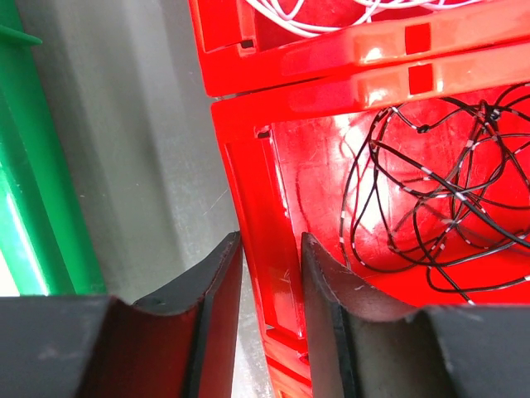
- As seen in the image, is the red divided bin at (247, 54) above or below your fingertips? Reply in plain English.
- In the image, the red divided bin at (247, 54) is above the fingertips.
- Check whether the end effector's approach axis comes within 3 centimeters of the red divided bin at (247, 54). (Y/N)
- N
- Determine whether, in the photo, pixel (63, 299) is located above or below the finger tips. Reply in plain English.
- In the photo, pixel (63, 299) is below the finger tips.
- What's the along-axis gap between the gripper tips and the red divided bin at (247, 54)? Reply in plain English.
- Counting only the direction the gripper points, the red divided bin at (247, 54) is ahead of the jaw tips by 2.0 centimeters.
